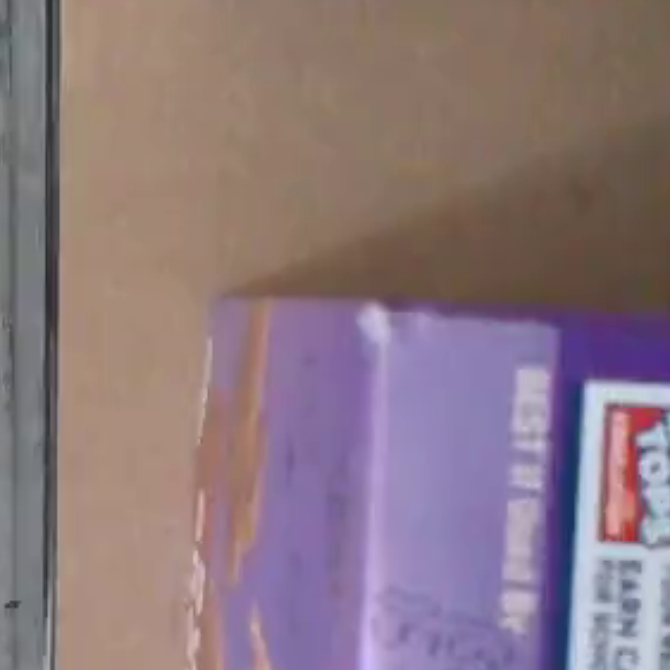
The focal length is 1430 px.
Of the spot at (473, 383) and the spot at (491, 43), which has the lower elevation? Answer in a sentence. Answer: It's the spot at (491, 43).
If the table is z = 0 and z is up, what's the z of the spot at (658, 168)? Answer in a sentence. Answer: Its height is 0.0 cm.
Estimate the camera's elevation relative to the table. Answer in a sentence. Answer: It's 30.0 cm up.
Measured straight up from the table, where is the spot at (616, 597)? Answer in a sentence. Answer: It's 20.4 cm up.
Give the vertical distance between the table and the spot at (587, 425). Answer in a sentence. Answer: It's 20.3 cm up.
